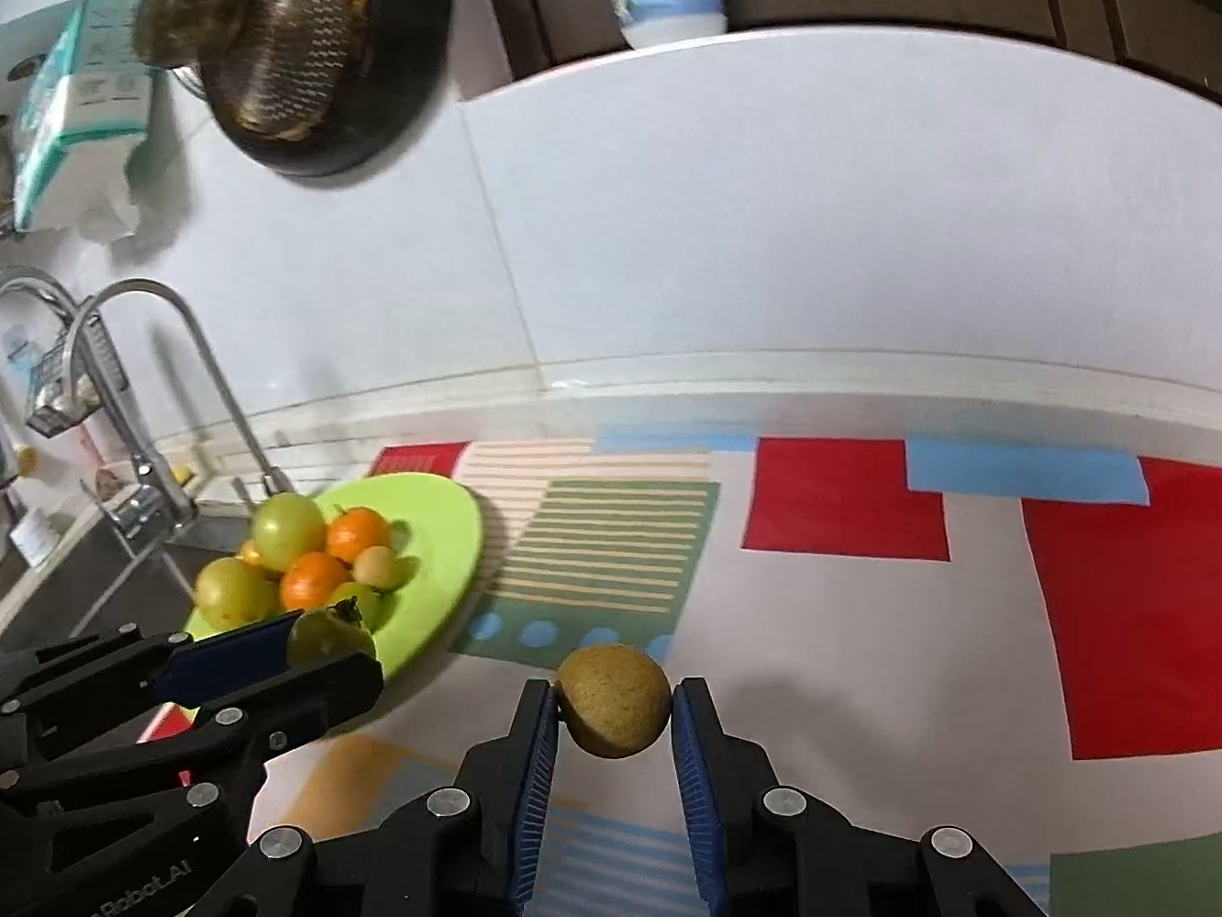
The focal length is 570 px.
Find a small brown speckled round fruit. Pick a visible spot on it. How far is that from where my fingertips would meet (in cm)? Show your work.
Where the fingertips would meet: pixel (618, 698), depth ≈ 12.9 cm
Small brown speckled round fruit: pixel (613, 699), depth ≈ 11.1 cm
Ahead = object depth - fingertip depth = 11.1 - 12.9 = -1.8 cm
Right of the fingertips ≈ -0.1 cm
Down from the fingertips ≈ -0.5 cm
Distance = sqrt(ahead^2 + right^2 + down^2) = sqrt((-1.8)^2 + (-0.1)^2 + (-0.5)^2) = 1.9 cm
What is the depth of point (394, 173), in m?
0.291
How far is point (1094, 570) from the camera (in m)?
0.197
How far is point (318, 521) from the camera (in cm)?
30.5
